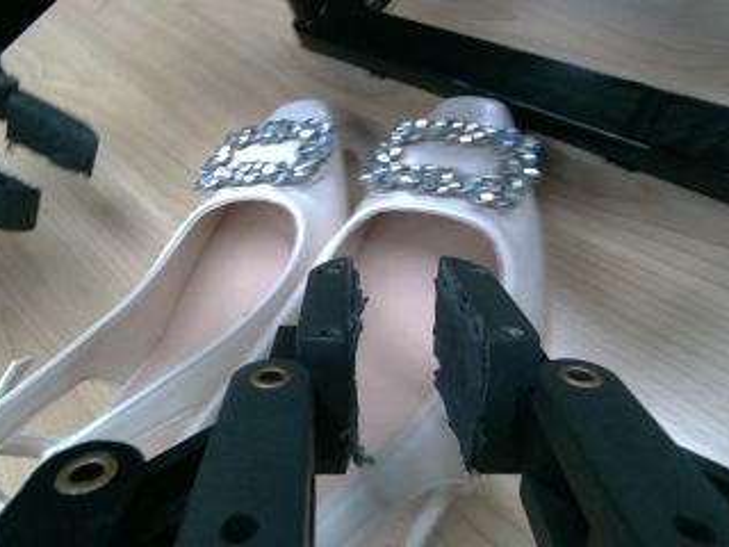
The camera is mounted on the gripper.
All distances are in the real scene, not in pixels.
**Question:** Give me the direct distance from the point at column 454, row 35 to the point at column 108, row 390.
**Answer:** 23.4 cm

**Question:** Is the distance from the camera to the point at column 652, row 507 smaller than the distance from the camera to the point at column 700, row 249?
**Answer:** yes

**Question:** distance from camera to the point at column 454, row 35?
**Answer:** 23.6 cm

**Question:** Give me the depth of the point at column 463, row 149.
**Answer:** 17.1 cm

**Question:** How far does the camera sit from the point at column 108, row 390?
**Answer:** 22.9 cm

**Question:** How far back from the lens is the point at column 420, row 169?
**Answer:** 16.7 cm

